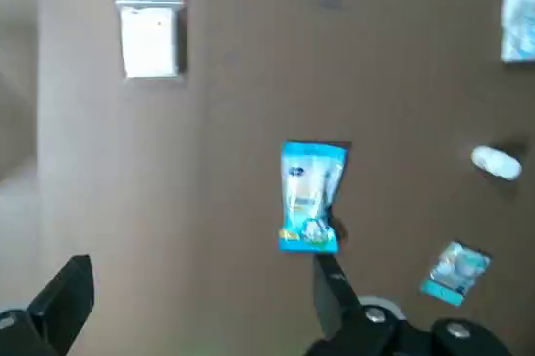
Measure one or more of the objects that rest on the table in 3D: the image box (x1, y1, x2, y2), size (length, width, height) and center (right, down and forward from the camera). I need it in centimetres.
- white oval object: [471, 146, 522, 180], [3.4, 3.1, 6.3], [32.7, -2.6, 58.6] cm

